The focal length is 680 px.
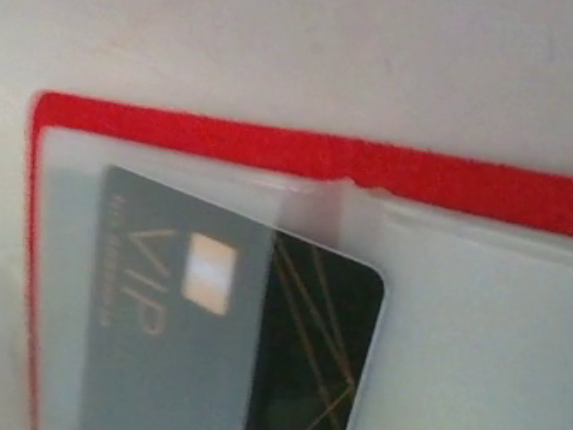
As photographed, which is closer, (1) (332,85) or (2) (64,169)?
(1) (332,85)

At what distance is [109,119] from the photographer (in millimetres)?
126

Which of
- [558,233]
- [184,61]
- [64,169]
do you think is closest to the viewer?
[558,233]

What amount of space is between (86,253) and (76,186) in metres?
0.014

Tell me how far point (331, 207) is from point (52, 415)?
0.092 m

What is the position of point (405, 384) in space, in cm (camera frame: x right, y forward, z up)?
(1.6, 9.5, -2.4)

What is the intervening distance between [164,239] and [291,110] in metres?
0.035

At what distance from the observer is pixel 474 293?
89 mm

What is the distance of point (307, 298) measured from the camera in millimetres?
103

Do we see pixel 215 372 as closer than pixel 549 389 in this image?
No

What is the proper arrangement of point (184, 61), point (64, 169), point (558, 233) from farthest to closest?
point (64, 169) → point (184, 61) → point (558, 233)

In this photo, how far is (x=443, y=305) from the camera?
91 millimetres

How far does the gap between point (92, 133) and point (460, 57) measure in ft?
0.236

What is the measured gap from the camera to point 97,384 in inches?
5.43

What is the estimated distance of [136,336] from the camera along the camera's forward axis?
0.421 ft

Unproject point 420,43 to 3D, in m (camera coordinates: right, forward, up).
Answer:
(0.016, 0.090, 0.021)

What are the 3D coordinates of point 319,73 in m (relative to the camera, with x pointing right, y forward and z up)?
(0.004, 0.099, 0.020)

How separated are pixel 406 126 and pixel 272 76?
0.076 feet

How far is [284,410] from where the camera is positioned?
0.354 feet

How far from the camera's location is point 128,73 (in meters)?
0.122

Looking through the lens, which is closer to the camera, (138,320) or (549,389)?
(549,389)

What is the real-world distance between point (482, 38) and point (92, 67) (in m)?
0.073

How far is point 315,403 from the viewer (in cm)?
10.4
